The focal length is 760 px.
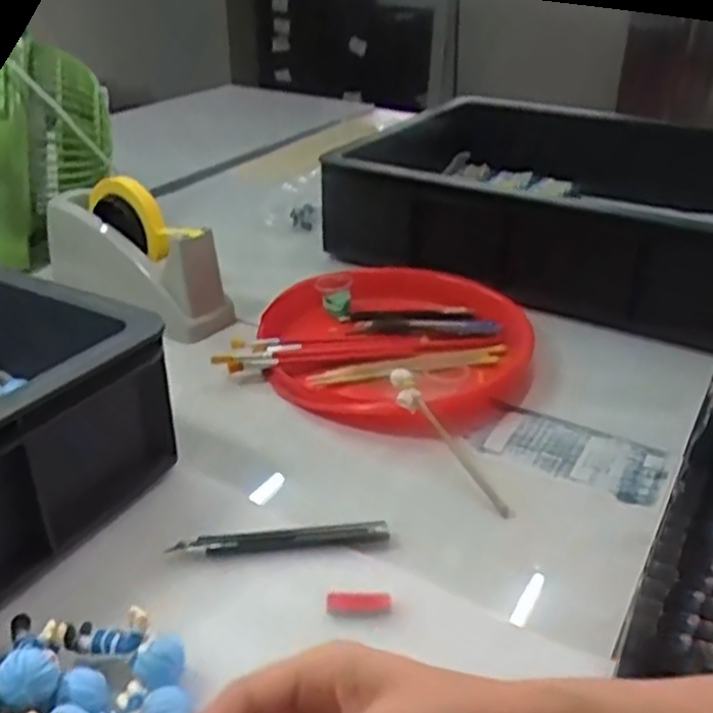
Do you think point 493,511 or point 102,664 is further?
point 493,511

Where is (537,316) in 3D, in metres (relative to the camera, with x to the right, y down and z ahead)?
(0.189, -0.042, 0.788)

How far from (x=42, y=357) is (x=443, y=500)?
1.068 ft

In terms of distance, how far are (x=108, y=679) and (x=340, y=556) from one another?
0.153 meters

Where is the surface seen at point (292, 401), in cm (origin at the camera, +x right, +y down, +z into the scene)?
(-5.4, 3.8, 63.9)

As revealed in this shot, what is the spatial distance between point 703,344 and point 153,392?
0.527 meters

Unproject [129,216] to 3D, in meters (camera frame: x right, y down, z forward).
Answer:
(-0.229, -0.142, 0.765)

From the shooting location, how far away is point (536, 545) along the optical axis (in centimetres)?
49.8

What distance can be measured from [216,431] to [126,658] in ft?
0.755

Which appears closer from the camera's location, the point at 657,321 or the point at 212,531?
the point at 212,531

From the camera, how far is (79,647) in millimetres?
397

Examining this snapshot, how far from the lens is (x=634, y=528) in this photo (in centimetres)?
51.8

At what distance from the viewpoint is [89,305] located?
0.523m

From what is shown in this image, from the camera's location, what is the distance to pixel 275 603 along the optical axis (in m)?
0.448

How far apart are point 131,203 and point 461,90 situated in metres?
0.885

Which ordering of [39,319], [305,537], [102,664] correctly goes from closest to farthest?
[102,664]
[305,537]
[39,319]

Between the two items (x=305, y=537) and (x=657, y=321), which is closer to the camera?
(x=305, y=537)

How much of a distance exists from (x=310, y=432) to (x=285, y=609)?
0.597ft

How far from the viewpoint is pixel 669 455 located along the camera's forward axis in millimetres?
583

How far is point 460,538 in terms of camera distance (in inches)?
19.92

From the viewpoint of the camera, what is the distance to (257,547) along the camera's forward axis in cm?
48.4

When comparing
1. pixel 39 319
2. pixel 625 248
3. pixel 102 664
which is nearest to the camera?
pixel 102 664

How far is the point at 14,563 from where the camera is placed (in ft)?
1.464
